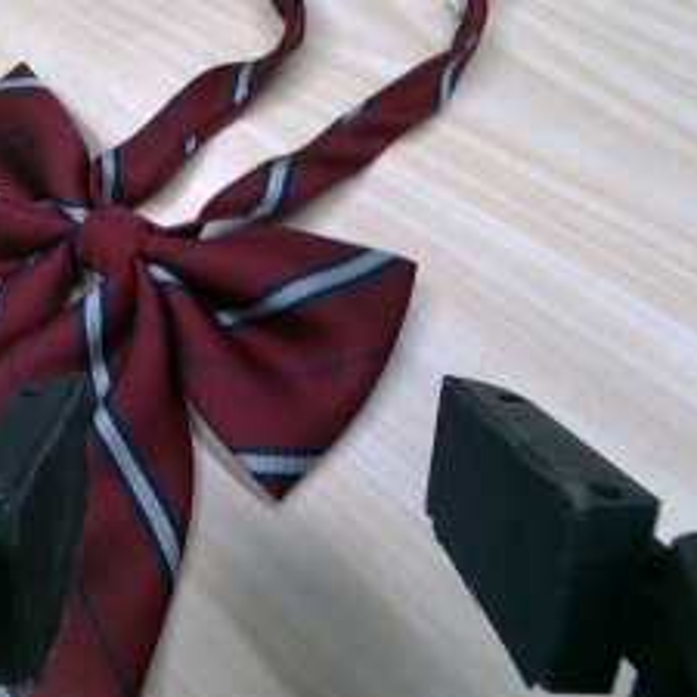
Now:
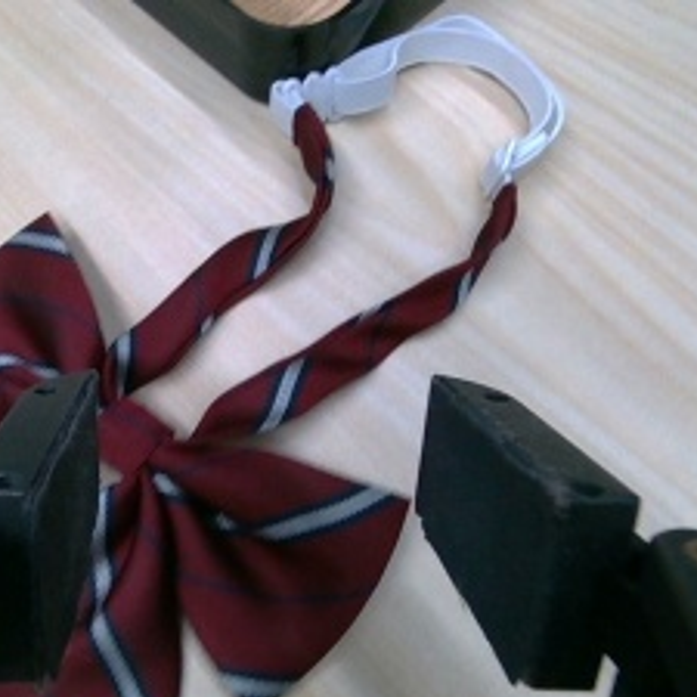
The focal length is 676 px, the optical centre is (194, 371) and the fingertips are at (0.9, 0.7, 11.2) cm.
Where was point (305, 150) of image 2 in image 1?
out of view
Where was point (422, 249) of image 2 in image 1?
[398, 65]
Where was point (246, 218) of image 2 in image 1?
[218, 58]
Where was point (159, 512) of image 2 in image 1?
[157, 298]
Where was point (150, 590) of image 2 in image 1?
[152, 375]
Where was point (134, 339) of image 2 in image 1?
[118, 158]
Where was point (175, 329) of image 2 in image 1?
[157, 148]
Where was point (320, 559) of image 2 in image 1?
[329, 324]
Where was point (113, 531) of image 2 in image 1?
[109, 328]
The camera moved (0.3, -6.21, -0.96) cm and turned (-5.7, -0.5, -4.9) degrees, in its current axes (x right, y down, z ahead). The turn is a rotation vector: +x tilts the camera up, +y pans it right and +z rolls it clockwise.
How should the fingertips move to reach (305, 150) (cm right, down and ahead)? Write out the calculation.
Same point in image 1: out of view, so can't triangulate
Estimated depth: about 18.2 cm
Right of the camera = (x - centre x) * depth / focal length = (305 - 194) * 18.2 / 676 = 3.0 cm
Down from the camera = (y - centre y) * depth / focal length = (150 - 371) * 18.2 / 676 = -5.9 cm
From the fingertips = (right, down, depth) - fingertips = (3.0, -5.9, 18.2) - (0.9, 0.7, 11.2) = (2.1, -6.6, 7.0) cm
Would closing now pinch that exact spot? no
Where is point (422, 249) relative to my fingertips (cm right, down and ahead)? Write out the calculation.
Same point in image 1: (398, 65)
Lens distortion: small
Without the rotation = (398, 65) rotated by (5.7, 0.5, 4.9) degrees = (445, -1)
Shift in y = -1 - 249 = -250 px
Pixels from centre = -1 - 371 = -372 px
Depth = (focal length * move down - pixels from centre * move ahead) / shift = (676 * (-6.21) - (-372) * (-0.96)) / (-250) = (-4197.96 - 357.12) / (-250) = -4555.08 / (-250) = 18.2 cm
Right of the camera = (x - centre x) * depth / focal length = (422 - 194) * 18.2 / 676 = 6.1 cm
Down from the camera = (y - centre y) * depth / focal length = (249 - 371) * 18.2 / 676 = -3.3 cm
From the fingertips = (right, down, depth) - fingertips = (6.1, -3.3, 18.2) - (0.9, 0.7, 11.2) = (5.2, -4.0, 7.0) cm
Would closing now pinch that exact spot? no
